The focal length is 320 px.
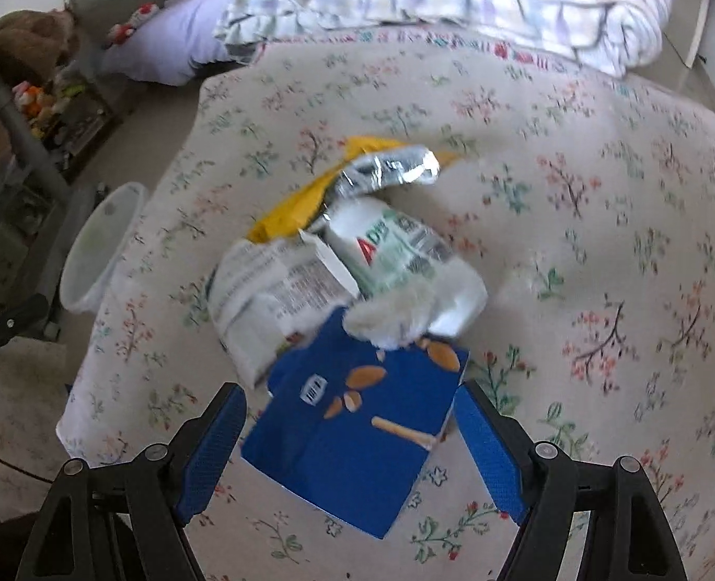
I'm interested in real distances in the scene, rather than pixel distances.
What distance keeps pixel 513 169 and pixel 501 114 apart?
2.62 inches

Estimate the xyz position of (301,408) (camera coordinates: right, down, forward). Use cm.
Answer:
(-2.3, 4.9, 12.6)

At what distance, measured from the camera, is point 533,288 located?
0.552ft

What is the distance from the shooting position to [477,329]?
0.167m

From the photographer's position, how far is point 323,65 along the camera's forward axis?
29.8cm

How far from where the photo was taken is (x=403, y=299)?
0.481ft

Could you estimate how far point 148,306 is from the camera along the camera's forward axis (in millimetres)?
225

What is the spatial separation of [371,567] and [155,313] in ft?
0.770

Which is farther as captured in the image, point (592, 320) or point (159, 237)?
point (159, 237)

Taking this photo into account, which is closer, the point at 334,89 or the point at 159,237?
the point at 159,237

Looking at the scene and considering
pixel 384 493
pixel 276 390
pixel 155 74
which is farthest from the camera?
pixel 155 74

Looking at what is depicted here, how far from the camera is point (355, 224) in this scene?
0.582 ft

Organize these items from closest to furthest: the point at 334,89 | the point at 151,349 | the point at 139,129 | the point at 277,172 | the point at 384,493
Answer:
the point at 384,493, the point at 151,349, the point at 277,172, the point at 334,89, the point at 139,129

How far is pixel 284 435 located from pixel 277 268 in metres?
0.091

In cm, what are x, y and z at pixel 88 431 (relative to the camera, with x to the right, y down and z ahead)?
(-24.4, 12.5, 19.3)

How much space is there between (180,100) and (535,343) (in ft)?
4.856

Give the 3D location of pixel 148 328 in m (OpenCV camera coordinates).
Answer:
(-0.166, 0.029, 0.217)

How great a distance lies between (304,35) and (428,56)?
7.25 inches

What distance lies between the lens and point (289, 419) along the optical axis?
122mm

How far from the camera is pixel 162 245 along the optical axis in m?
0.247

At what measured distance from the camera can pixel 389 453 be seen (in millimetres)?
114

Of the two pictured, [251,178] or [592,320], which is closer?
[592,320]

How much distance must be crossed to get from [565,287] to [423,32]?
1.048ft
